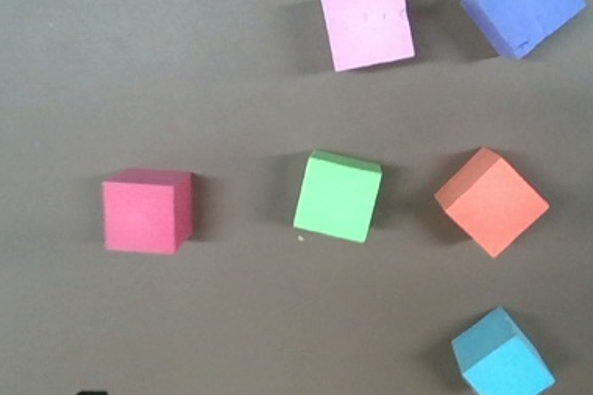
If a hook dragged the deep pink block at <147, 202> horizontally until it lined up with the picture's centre, would it move left or right? right
Which way should the wrist camera pan, right or left, to bring the deep pink block at <147, 202> to the middle of the image? left
Starting at the green cube at <339, 194> and applying the offset to the orange block at <495, 205> twice, on which side of the orange block at <495, 205> do you land, left or right? right
Suppose a pointer is wrongly resting on the green cube at <339, 194> instead of the orange block at <495, 205>. To fix it, should it slide left or right in the picture? right
